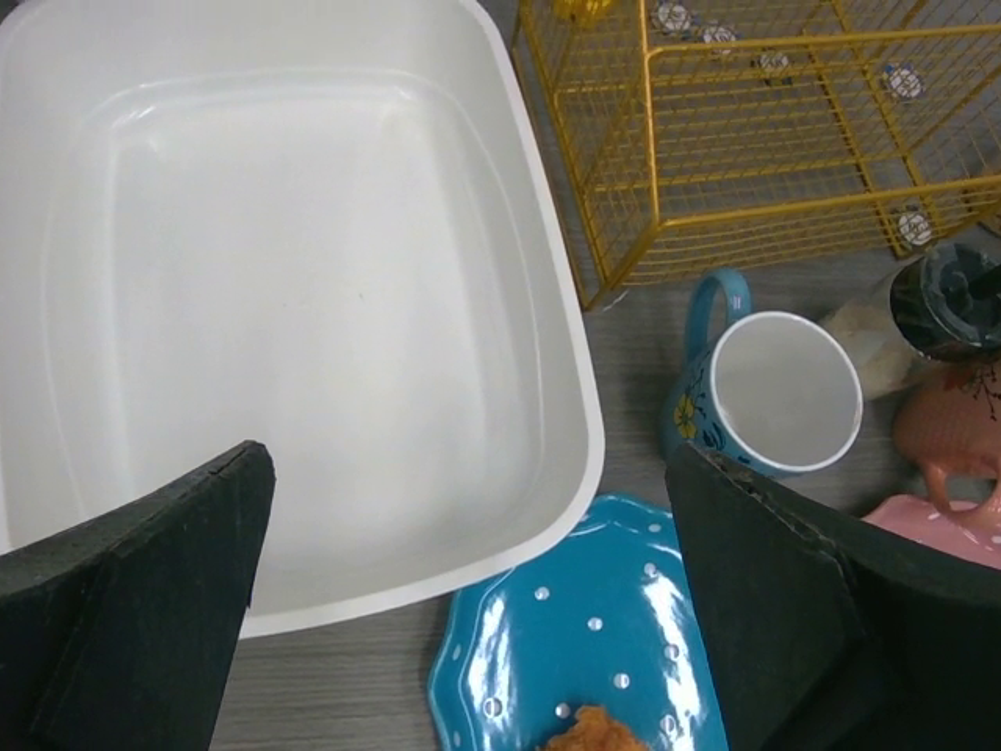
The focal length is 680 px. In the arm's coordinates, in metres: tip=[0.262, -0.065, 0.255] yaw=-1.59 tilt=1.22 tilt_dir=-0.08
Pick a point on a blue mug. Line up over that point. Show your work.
Blue mug: at (764, 402)
Where the gripper would land: (417, 553)
Error right in the image ≈ 0.196 m
Error up in the image ≈ 0.086 m
Image right, in the arm's axes = (cos(yaw), sin(yaw)) = (cos(-1.59), sin(-1.59)) = (-0.019, -1.000)
Image up, in the arm's axes = (-sin(yaw), cos(yaw)) = (1.000, -0.019)
Move = error right · image right + error up · image up = 0.196 · (-0.019, -1.000) + 0.086 · (1.000, -0.019) = (0.082, -0.198) m
Goal = tip + move = (0.262, -0.065) + (0.082, -0.198) = (0.344, -0.263) m
Length of the move = √(0.082² + (-0.198)²) = 0.214 m
Lined up before the move (within 0.02 m)? 0.214 ≥ 0.02, so no
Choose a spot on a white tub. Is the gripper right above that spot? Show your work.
White tub: at (271, 266)
Where the gripper would land: (417, 553)
Error right in the image ≈ -0.093 m
Error up in the image ≈ 0.171 m
Image right, in the arm's axes = (cos(yaw), sin(yaw)) = (cos(-1.59), sin(-1.59)) = (-0.019, -1.000)
Image up, in the arm's axes = (-sin(yaw), cos(yaw)) = (1.000, -0.019)
Move = error right · image right + error up · image up = -0.093 · (-0.019, -1.000) + 0.171 · (1.000, -0.019) = (0.173, 0.090) m
Goal = tip + move = (0.262, -0.065) + (0.173, 0.090) = (0.435, 0.025) m
Length of the move = √(0.173² + 0.090²) = 0.195 m
Lined up (within 0.02 m)? 0.195 ≥ 0.02, so no
